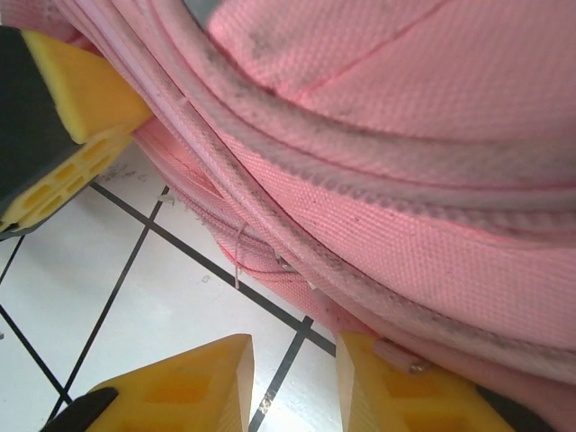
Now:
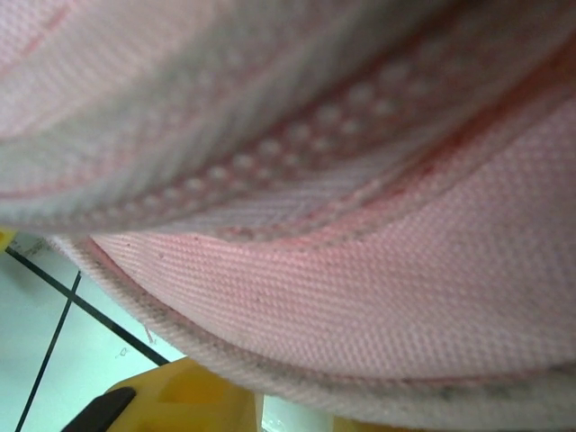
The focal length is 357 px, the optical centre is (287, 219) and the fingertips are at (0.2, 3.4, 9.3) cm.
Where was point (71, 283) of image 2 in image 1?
[150, 212]
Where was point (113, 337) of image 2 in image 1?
[196, 265]
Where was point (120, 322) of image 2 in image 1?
[206, 254]
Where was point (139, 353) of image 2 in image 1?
[224, 282]
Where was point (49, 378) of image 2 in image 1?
[125, 295]
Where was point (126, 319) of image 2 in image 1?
[217, 253]
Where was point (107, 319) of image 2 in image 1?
[191, 250]
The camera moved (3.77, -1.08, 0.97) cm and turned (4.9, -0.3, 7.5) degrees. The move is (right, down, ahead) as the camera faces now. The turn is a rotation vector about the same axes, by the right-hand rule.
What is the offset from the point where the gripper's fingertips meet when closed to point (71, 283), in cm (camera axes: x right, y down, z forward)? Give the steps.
In image 1: (150, 212)
Lens distortion: small
Corrected for the turn = (150, 212) rotated by (-4.9, 0.3, -7.5) degrees = (154, 260)
Disparity in x = 154 - 71 = 83 px
Pixels from centre = 154 - 287 = -133 px
Depth = (focal length * move right - pixels from centre * move ahead) / disparity = (357 * 3.77 - (-133) * 0.97) / 83 = (1345.89 - (-129.01)) / 83 = 1474.9 / 83 = 17.8 cm
Right of the camera = (x - centre x) * depth / focal length = (71 - 287) * 17.8 / 357 = -10.8 cm
Down from the camera = (y - centre y) * depth / focal length = (283 - 219) * 17.8 / 357 = 3.2 cm
From the fingertips = (right, down, depth) - fingertips = (-10.8, 3.2, 17.8) - (0.2, 3.4, 9.3) = (-11.0, -0.2, 8.5) cm
Is that point where the fingertips would close? no
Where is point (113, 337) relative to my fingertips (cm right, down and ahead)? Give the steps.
In image 1: (196, 265)
Lens distortion: small
Corrected for the turn = (196, 265) rotated by (-4.9, 0.3, -7.5) degrees = (205, 308)
Disparity in x = 205 - 113 = 92 px
Pixels from centre = 205 - 287 = -82 px
Depth = (focal length * move right - pixels from centre * move ahead) / disparity = (357 * 3.77 - (-82) * 0.97) / 92 = (1345.89 - (-79.54)) / 92 = 1425.43 / 92 = 15.5 cm
Right of the camera = (x - centre x) * depth / focal length = (113 - 287) * 15.5 / 357 = -7.6 cm
Down from the camera = (y - centre y) * depth / focal length = (337 - 219) * 15.5 / 357 = 5.1 cm
From the fingertips = (right, down, depth) - fingertips = (-7.6, 5.1, 15.5) - (0.2, 3.4, 9.3) = (-7.8, 1.7, 6.2) cm
Is that point where the fingertips would close? no
